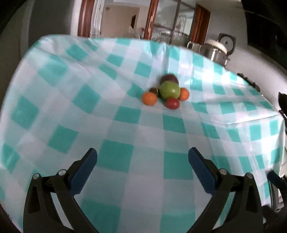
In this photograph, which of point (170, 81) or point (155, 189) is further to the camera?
point (170, 81)

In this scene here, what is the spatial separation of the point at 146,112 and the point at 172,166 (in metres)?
0.15

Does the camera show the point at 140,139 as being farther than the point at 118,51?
No

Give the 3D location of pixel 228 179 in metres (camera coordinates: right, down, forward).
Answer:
(0.060, 0.043, 0.051)

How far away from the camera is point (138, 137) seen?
0.21 metres

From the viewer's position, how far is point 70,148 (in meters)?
0.16

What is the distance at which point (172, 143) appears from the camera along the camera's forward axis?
8.44 inches

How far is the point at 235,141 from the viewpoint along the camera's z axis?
24.5cm

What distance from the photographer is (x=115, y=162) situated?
0.16m

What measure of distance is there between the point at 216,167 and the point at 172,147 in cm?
14.0

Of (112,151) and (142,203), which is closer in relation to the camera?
(142,203)

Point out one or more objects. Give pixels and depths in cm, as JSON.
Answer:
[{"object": "green apple", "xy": [169, 90], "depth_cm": 30.1}, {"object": "dark red fruit", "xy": [169, 78], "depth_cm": 33.7}, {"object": "checked tablecloth", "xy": [118, 158], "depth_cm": 17.2}, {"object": "red tomato-like fruit", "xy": [172, 103], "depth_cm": 29.2}, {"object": "orange fruit", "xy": [149, 98], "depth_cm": 28.3}]

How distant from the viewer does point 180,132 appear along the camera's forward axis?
24.2cm

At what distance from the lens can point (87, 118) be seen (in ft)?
0.73

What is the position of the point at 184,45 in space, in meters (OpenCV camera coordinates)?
(0.616, -1.063, 1.289)

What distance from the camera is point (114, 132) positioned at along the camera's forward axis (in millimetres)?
212

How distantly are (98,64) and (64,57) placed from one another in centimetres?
10.2

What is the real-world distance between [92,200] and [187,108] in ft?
1.11
